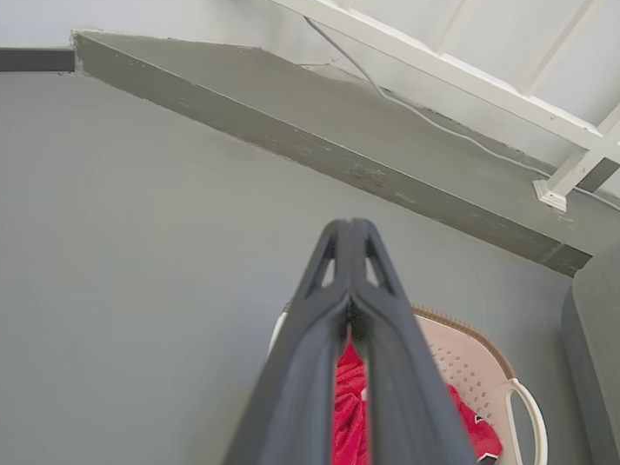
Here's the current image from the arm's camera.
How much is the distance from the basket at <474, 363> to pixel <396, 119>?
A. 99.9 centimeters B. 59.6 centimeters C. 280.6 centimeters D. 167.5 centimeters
B
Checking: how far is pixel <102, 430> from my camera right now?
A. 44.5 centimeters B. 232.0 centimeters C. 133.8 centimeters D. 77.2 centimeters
A
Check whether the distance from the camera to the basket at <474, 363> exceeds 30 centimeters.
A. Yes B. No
A
